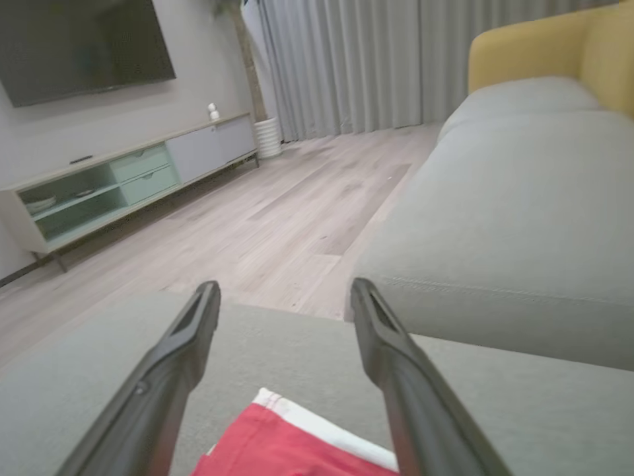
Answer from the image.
Is the gap between the camera and the point at (378, 353) smaller than 0.5 ft?
Answer: Yes
From this vantage point, how far off is the point at (78, 19)? Roughly is fine.
Answer: About 6 ft
From where the camera stands, is the point at (463, 316) or the point at (341, 390) closer?
Answer: The point at (341, 390)
Of the point at (258, 199) and the point at (442, 34), which one is farther from the camera?
Answer: The point at (442, 34)
How much distance lies between the point at (442, 34) and the point at (258, 199), point to point? Roughly is fine.
Answer: About 8 ft
What distance is the point at (376, 153) from the camera at? Roughly is fine.
Answer: About 9 ft
